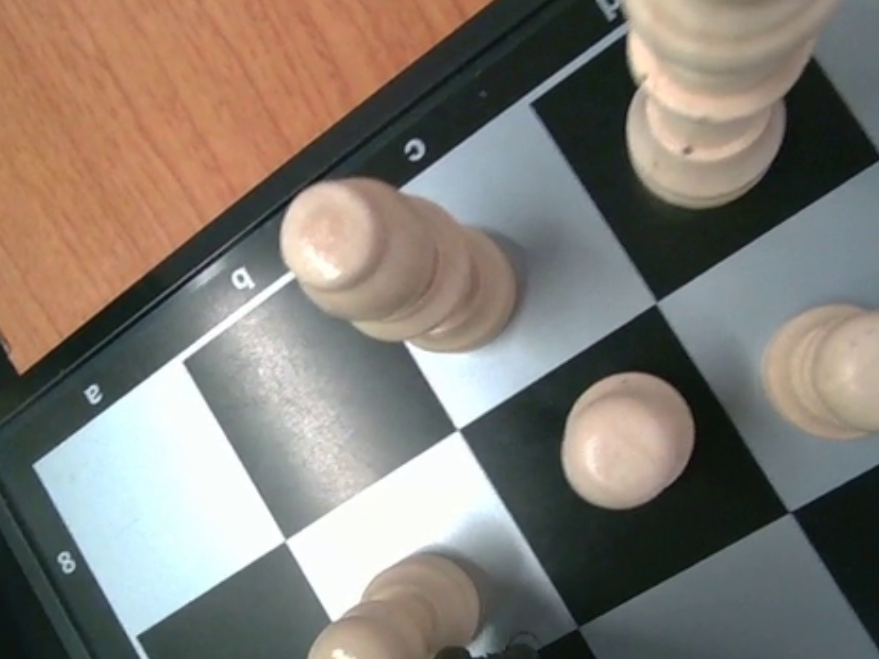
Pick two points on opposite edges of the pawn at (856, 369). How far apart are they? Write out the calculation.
True size: about 1.2 cm
Edge pixels: (856, 306), (856, 437)
Size in the image = 437 - 306 = 131 px
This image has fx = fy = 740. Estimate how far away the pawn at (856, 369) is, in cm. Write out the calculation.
Depth = focal length * true size / size in the image = 740 * 1.2 / 131 = 6.8 cm
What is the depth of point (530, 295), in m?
0.100
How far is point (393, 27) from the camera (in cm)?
11.9
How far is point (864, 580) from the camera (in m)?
0.092
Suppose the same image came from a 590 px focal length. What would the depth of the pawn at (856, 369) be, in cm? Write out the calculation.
Depth = focal length * true size / size in the image = 590 * 1.2 / 131 = 5.4 cm
